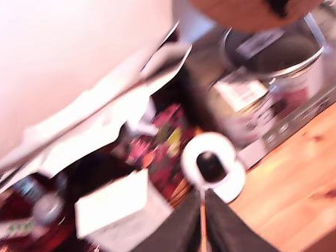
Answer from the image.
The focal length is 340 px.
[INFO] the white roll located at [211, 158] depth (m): 0.524
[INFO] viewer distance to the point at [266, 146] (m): 0.613
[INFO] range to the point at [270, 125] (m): 0.588
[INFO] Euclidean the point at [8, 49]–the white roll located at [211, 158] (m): 0.355
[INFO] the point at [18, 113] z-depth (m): 0.618
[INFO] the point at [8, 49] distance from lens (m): 0.546
